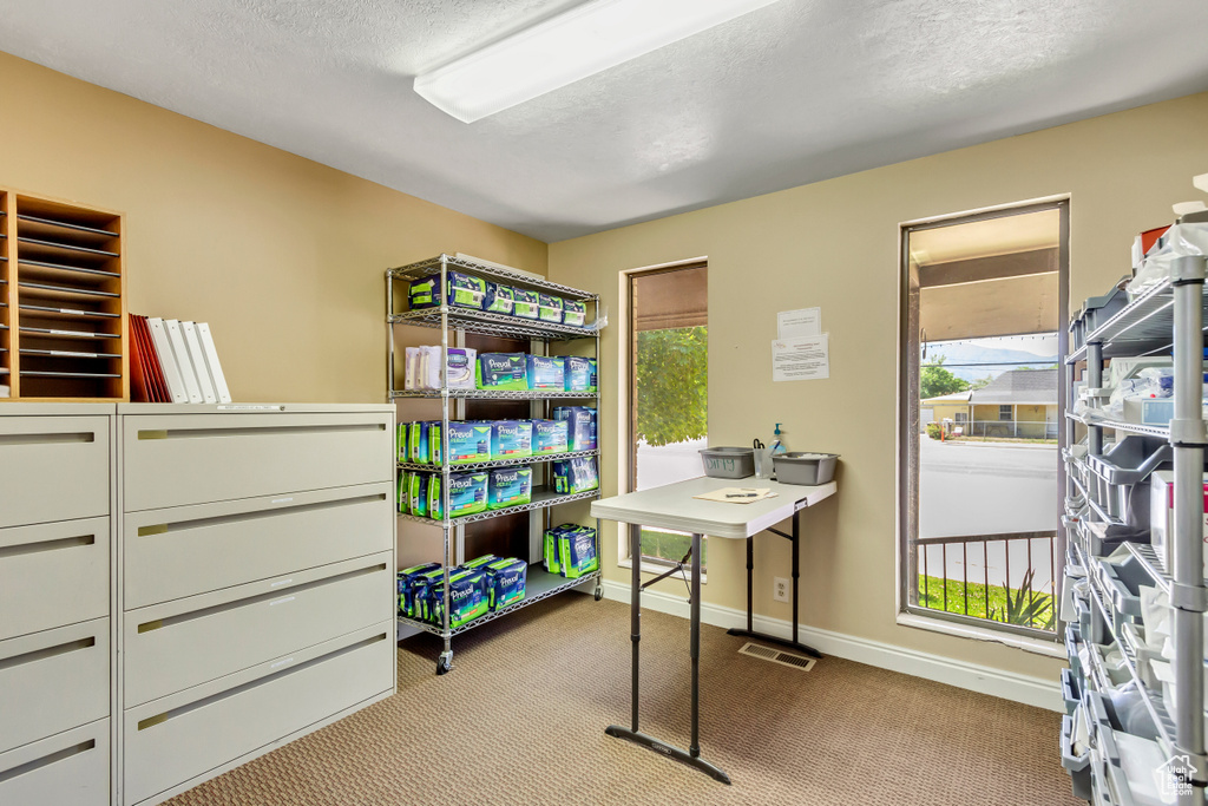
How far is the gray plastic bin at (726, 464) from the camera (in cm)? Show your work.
Opposite edges: (702, 462), (754, 462)
Physical size ≈ 27.4 cm
Apparent size = 754 − 702 = 52 px
Focal length ≈ 570 px
Distance from the camera = focal length × physical size ÷ apparent size = 570 × 27.4 ÷ 52 = 300.3 cm
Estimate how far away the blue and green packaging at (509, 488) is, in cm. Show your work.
Opposite edges: (488, 488), (531, 488)
Physical size ≈ 23.8 cm
Apparent size = 531 − 488 = 43 px
Distance from the camera = focal length × physical size ÷ apparent size = 570 × 23.8 ÷ 43 = 315.5 cm
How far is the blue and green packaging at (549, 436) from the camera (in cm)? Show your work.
Opposite edges: (531, 437), (567, 437)
Physical size ≈ 21.6 cm
Apparent size = 567 − 531 = 36 px
Distance from the camera = focal length × physical size ÷ apparent size = 570 × 21.6 ÷ 36 = 342.0 cm
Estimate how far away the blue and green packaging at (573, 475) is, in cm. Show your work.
Opposite edges: (553, 475), (598, 475)
Physical size ≈ 28.2 cm
Apparent size = 598 − 553 = 45 px
Distance from the camera = focal length × physical size ÷ apparent size = 570 × 28.2 ÷ 45 = 357.2 cm
